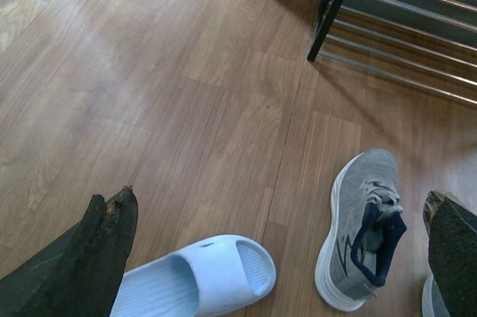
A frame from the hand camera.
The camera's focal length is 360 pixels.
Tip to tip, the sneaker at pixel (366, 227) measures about 24.3 cm.
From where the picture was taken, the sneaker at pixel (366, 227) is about 47.9 cm away.
